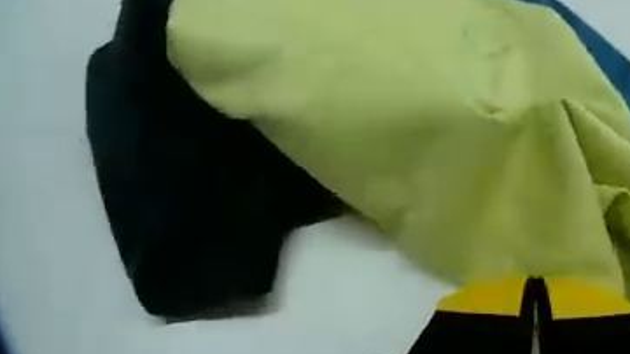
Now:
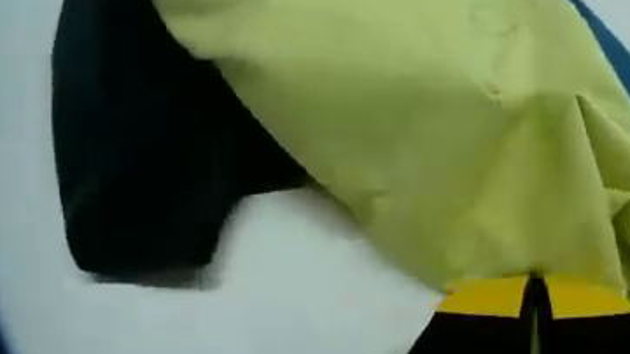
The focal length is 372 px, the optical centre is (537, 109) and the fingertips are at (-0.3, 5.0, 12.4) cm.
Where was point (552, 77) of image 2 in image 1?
[544, 88]
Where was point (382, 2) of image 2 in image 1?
[384, 41]
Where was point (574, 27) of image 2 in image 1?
[561, 35]
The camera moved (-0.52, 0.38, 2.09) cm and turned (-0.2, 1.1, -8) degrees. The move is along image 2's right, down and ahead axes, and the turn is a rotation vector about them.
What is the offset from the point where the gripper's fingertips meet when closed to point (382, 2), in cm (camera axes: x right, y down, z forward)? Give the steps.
Same point in image 1: (384, 41)
Lens distortion: too large to triangulate
Estimated depth ≈ 18.2 cm
Right of the camera ≈ -8.4 cm
Down from the camera ≈ -5.7 cm
Offset = (right, down, depth) - fingertips = (-8.4, -5.7, 18.2) - (-0.3, 5.0, 12.4) = (-8.1, -10.7, 5.8) cm
Between the fingers? no
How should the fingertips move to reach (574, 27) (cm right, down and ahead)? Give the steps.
Same point in image 1: (561, 35)
Lens distortion: small
Without the rotation = (561, 35) rotated by (0.2, -1.1, 8) degrees = (564, 37)
Disparity in x = 564 - 574 = -10 px
Pixels from centre = 564 - 537 = 27 px
Depth = (focal length × move right - pixels from centre × move ahead) / disparity = (372 × (-0.52) - 27 × 2.09) / (-10) = (-193.44 - 56.43) / (-10) = -249.87 / (-10) = 25.0 cm
Right of the camera = (x - centre x) × depth / focal length = (574 - 537) × 25.0 / 372 = 2.5 cm
Down from the camera = (y - centre y) × depth / focal length = (27 - 109) × 25.0 / 372 = -5.5 cm
Offset = (right, down, depth) - fingertips = (2.5, -5.5, 25.0) - (-0.3, 5.0, 12.4) = (2.8, -10.5, 12.6) cm
Between the fingers? no
